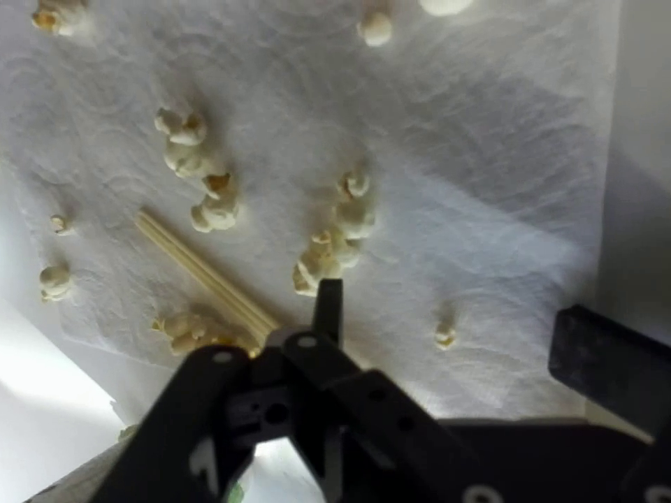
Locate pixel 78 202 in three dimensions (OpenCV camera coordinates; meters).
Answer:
(-0.122, -0.023, 0.249)

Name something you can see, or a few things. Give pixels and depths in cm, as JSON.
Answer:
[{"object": "white napkin", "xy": [439, 188], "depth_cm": 14.9}, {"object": "white fork", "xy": [201, 272], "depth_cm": 21.8}]

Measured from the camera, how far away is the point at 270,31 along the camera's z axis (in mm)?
159

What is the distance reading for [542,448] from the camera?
0.290 feet

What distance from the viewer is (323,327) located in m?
0.131

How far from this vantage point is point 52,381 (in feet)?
1.124

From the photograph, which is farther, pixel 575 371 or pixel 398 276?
pixel 398 276

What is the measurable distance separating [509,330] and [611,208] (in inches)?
1.87

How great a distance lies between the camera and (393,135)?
0.150 meters

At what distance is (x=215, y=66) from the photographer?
6.90 inches

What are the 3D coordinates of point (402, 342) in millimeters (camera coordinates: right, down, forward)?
(23, 32, 177)

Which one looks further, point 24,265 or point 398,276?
point 24,265

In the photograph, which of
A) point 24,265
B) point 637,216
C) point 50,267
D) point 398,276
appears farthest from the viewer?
point 24,265

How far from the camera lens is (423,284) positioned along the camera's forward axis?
164 millimetres

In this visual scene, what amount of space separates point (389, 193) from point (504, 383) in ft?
0.232

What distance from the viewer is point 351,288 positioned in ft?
0.592

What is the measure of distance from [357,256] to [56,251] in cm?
18.7

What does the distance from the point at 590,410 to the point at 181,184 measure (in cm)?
16.6
